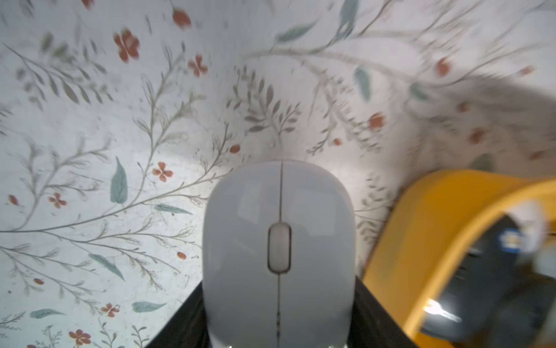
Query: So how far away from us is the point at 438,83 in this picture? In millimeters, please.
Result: Its depth is about 134 millimeters.
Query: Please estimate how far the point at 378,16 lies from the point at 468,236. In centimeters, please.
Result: It comes to 12.7 centimeters.
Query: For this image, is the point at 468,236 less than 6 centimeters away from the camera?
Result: Nope
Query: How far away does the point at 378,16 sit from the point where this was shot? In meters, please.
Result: About 0.123 meters.
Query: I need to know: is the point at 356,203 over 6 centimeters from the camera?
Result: Yep
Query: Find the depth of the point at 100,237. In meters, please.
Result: 0.159 meters.
